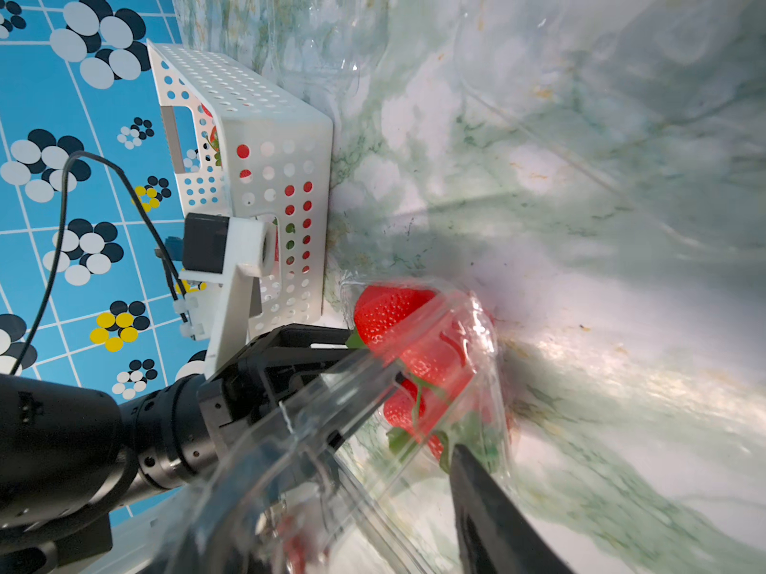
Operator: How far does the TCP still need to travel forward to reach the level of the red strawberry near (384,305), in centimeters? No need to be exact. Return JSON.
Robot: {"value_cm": 8}
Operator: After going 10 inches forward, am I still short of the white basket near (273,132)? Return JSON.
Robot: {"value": false}
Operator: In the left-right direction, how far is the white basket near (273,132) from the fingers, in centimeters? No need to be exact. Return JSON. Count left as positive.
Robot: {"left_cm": 5}
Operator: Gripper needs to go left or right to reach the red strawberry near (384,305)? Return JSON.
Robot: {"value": "right"}
